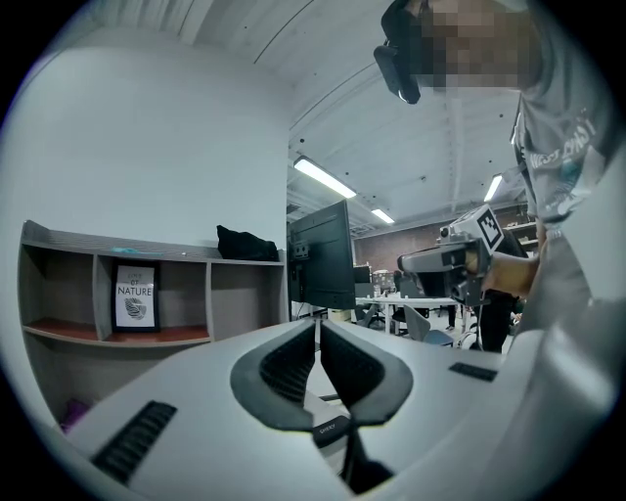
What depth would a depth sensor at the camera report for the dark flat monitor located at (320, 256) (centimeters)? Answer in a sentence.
The dark flat monitor located at (320, 256) sits about 103.9cm away.
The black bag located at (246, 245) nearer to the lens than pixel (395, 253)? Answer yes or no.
yes
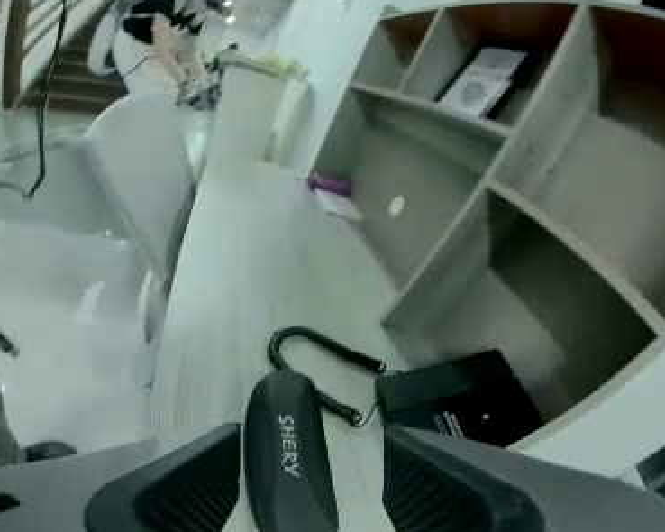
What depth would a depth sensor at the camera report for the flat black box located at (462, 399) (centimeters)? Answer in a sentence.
The flat black box located at (462, 399) sits about 29.6cm away.
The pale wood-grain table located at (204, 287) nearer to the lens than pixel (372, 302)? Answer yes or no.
yes
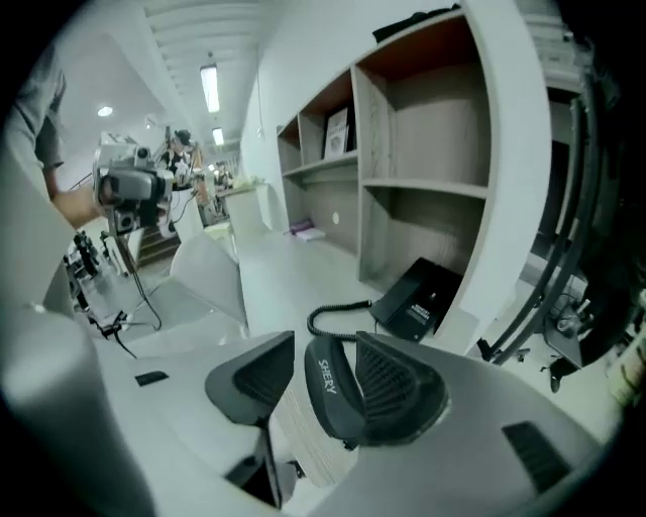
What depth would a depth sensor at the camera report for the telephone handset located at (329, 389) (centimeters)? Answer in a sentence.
The telephone handset located at (329, 389) sits about 7.9cm away.
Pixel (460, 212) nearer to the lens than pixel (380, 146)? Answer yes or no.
yes
